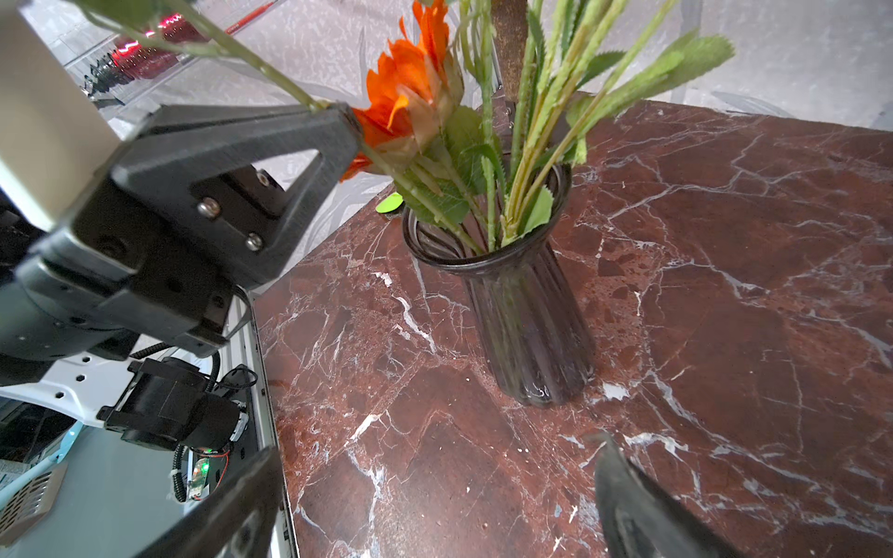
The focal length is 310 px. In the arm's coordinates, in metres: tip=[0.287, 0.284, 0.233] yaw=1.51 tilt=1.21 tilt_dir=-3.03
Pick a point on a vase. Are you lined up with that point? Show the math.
Vase: at (537, 345)
Going straight down, the gripper lands at: (551, 528)
Error right in the picture ≈ 0.026 m, ignoring height (the point only appears left of the landing spot because of the viewpoint)
Error up in the picture ≈ 0.092 m
Picture right, in the arm's axes = (cos(yaw), sin(yaw)) = (cos(1.51), sin(1.51)) = (0.061, 0.998)
Picture up, in the arm's axes = (-sin(yaw), cos(yaw)) = (-0.998, 0.061)
Move = error right * picture right + error up * picture up = 0.026 * (0.061, 0.998) + 0.092 * (-0.998, 0.061) = (-0.090, 0.032) m
New position = tip + move = (0.287, 0.284) + (-0.090, 0.032) = (0.197, 0.316) m
Length of the move = sqrt((-0.090)^2 + 0.032^2) = 0.096 m
Lined up (within 0.02 m)? 0.096 >= 0.02, so no
